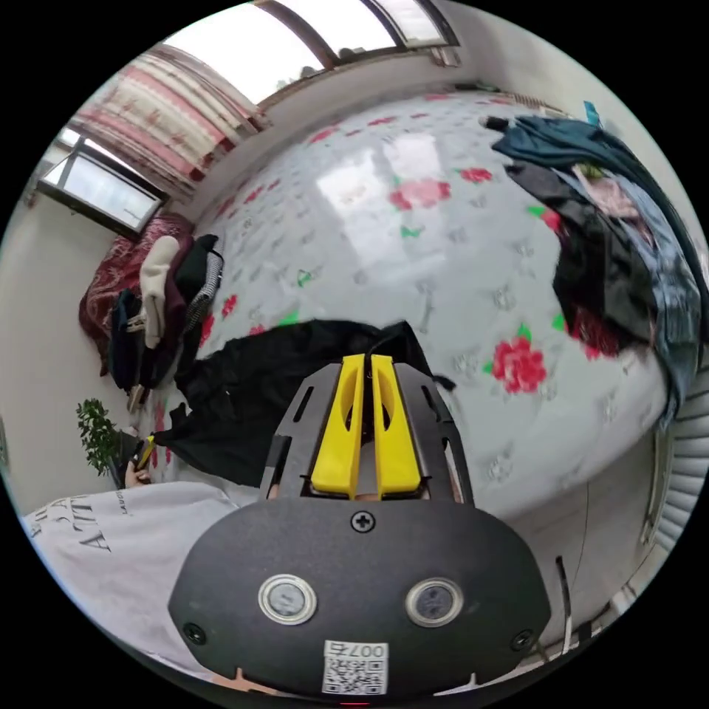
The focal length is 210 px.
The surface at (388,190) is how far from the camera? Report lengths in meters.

Around 0.356 m.

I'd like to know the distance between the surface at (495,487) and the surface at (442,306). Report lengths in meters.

Around 0.237 m.

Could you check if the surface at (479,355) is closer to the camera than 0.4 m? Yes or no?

Yes.

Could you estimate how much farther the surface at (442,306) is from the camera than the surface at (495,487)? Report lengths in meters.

Around 0.079 m.

